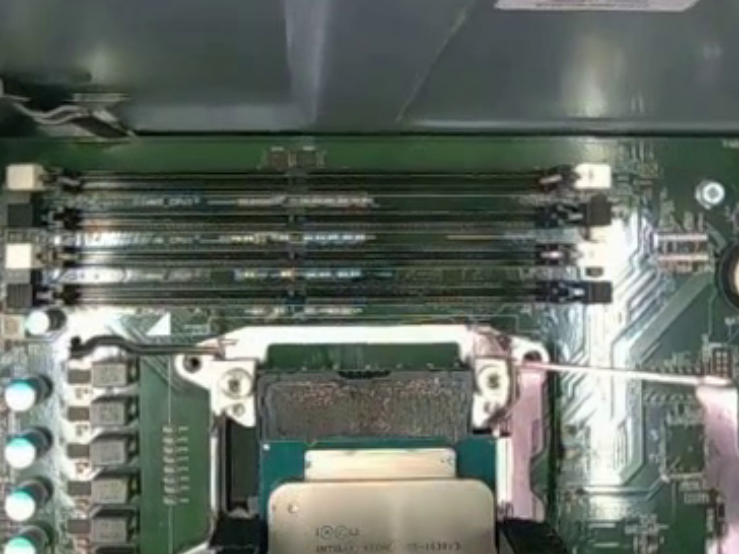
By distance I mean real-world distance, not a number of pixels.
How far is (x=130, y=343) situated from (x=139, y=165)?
0.049 m

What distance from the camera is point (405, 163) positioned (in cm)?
22.5

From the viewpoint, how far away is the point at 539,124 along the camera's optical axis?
222mm

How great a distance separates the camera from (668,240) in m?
0.233

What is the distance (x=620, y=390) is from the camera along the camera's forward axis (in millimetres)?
233

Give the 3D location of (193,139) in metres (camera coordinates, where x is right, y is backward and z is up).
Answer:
(-0.049, -0.222, 0.039)

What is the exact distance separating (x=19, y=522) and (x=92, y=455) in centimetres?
2.9

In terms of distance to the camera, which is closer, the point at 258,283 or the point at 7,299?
the point at 7,299

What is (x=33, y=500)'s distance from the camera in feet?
0.693

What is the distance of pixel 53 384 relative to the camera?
0.219 metres

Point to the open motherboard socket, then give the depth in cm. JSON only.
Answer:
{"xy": [368, 398], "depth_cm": 22.3}

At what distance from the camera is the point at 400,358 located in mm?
226

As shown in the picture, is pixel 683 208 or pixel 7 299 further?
pixel 683 208

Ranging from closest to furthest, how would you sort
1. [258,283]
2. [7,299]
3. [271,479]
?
1. [271,479]
2. [7,299]
3. [258,283]

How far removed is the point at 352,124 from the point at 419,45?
0.073m

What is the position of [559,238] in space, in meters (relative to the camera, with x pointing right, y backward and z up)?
(0.052, -0.225, 0.011)

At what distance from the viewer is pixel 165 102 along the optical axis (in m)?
0.194

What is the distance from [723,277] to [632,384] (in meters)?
0.040
